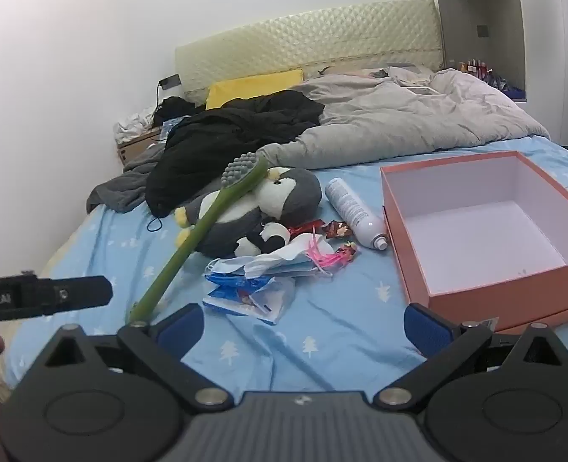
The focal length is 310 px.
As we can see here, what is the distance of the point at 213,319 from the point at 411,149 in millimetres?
657

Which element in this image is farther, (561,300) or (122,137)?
(122,137)

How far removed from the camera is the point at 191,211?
0.685 m

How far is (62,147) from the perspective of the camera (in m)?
1.436

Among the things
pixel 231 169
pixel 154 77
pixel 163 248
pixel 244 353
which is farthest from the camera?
pixel 154 77

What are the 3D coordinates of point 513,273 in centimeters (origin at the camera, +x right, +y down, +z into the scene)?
(36.9, 6.9, 40.4)

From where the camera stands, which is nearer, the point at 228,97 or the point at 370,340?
the point at 370,340

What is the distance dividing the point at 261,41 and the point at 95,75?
115.8 cm

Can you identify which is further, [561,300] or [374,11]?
[374,11]

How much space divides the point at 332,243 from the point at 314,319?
0.188 metres

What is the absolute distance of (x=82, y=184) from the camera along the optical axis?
1.601 m

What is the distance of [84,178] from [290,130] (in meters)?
1.441

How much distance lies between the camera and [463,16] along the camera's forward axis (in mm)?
1512

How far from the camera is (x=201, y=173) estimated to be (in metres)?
0.845

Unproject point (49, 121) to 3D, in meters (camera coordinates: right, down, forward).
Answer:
(-1.326, -0.605, 1.312)

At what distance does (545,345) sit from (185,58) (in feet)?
7.864

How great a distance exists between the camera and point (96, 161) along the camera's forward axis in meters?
1.731

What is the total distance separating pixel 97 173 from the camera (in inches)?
68.54

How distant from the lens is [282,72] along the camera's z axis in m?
1.893

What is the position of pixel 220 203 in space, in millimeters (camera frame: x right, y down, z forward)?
(-129, -56, 620)

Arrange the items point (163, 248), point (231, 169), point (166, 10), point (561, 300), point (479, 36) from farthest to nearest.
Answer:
point (166, 10) > point (479, 36) > point (163, 248) > point (231, 169) > point (561, 300)

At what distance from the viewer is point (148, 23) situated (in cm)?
181.4

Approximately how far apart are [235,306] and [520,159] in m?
0.612
